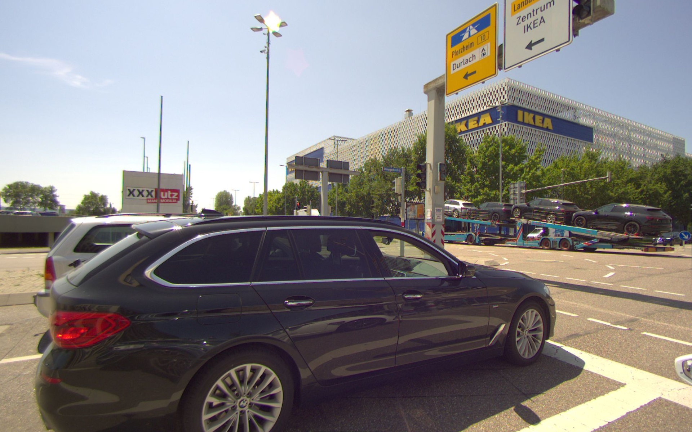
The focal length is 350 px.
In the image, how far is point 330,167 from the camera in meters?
28.5

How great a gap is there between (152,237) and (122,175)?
117 feet

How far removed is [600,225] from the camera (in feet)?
72.2

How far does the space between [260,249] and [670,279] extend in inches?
441

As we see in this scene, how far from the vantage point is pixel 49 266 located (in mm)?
4060

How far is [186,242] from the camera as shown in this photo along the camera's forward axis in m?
2.21

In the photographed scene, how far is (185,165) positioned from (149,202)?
40.4 feet

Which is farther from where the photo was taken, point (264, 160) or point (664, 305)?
point (264, 160)

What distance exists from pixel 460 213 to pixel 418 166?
884 inches

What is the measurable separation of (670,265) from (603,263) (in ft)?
7.00

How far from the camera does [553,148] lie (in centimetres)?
7567

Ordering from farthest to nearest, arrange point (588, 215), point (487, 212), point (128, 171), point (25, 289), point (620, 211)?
point (128, 171) → point (487, 212) → point (588, 215) → point (620, 211) → point (25, 289)

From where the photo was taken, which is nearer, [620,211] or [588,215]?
[620,211]

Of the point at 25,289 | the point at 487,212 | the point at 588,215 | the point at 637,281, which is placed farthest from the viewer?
the point at 487,212

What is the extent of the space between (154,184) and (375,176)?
4898 cm

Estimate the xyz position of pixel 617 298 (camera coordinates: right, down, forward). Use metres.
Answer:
(5.11, 1.46, 6.74)

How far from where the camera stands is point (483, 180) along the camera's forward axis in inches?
2001

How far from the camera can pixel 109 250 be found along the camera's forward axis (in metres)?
2.09

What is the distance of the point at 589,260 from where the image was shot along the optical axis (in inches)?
554

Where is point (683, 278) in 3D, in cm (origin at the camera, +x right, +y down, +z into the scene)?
(893, 153, 945)

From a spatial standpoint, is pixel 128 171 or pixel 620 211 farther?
pixel 128 171

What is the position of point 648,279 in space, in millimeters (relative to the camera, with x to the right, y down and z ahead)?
(7641, 1508, 9053)

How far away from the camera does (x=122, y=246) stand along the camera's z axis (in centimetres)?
210
